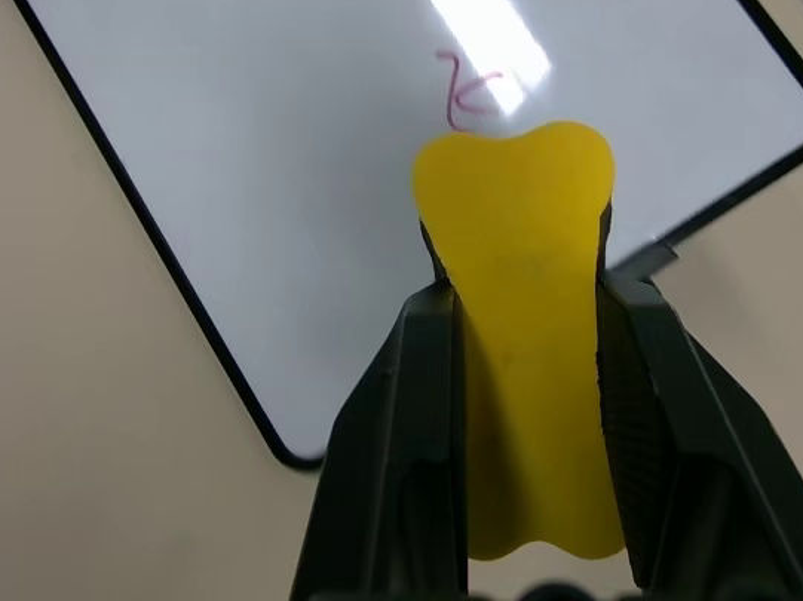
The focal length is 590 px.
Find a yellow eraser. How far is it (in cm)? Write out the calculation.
Position in the image: (526, 334)
Endpoints: (513, 136), (523, 544)
Size in pixels = sqrt((523 - 513)**2 + (544 - 136)**2) = 408 px
Actual size ~ 6.3 cm
Distance from the camera = focal length * actual size / size in pixels = 590 * 6.3 / 408 = 9.1 cm
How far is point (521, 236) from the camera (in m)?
0.092
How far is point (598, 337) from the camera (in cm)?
8.8
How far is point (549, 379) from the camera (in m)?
0.086
